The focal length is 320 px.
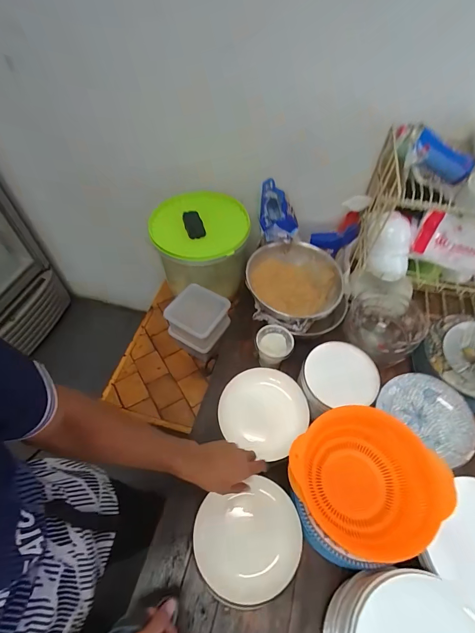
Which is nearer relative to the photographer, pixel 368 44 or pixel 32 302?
pixel 368 44

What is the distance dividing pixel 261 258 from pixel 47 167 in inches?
30.41

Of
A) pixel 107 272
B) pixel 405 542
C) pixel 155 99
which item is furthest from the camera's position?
pixel 107 272

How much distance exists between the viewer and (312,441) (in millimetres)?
593

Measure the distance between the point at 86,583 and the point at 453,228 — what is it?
1.071m

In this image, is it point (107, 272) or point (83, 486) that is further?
point (107, 272)

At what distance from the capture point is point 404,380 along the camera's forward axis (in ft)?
2.460

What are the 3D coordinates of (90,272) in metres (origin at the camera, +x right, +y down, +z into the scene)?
(-0.738, -0.219, 1.608)

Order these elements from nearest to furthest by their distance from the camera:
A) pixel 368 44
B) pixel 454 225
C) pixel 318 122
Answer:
pixel 368 44, pixel 318 122, pixel 454 225

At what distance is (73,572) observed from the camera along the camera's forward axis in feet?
1.438

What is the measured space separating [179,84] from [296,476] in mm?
575

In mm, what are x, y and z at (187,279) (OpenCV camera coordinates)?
(-171, -126, 1092)

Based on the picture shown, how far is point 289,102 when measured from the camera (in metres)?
0.486

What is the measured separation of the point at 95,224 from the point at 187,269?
1.814 feet

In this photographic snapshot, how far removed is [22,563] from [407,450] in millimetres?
559

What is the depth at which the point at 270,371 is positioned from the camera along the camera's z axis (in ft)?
2.469

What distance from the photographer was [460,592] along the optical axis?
55.1cm

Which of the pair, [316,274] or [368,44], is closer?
[368,44]

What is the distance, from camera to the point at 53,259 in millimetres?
1535

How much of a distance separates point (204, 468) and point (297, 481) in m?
0.161

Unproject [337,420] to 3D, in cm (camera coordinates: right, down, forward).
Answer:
(19.2, 19.8, 61.0)

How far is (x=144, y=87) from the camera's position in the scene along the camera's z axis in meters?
0.321

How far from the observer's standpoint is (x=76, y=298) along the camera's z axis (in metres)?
1.731
